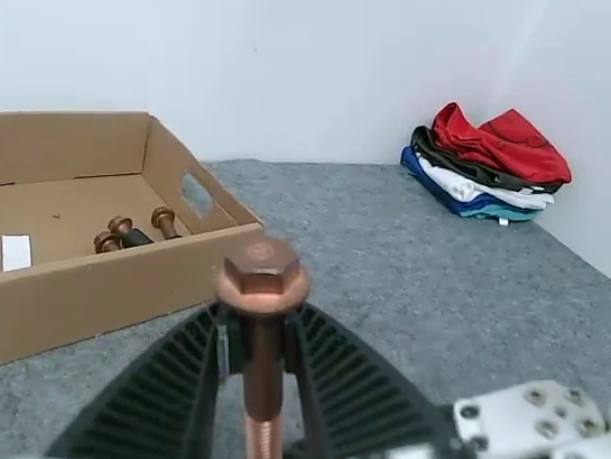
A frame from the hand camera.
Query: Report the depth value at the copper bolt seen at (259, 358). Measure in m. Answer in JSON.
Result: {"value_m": 0.129}
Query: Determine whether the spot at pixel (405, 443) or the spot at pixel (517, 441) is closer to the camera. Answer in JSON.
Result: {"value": "spot at pixel (405, 443)"}
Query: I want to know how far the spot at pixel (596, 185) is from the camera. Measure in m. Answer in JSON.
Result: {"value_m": 0.702}
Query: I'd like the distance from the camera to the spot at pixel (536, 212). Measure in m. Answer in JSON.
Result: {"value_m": 0.748}
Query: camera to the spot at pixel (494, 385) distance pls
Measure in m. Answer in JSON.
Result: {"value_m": 0.424}
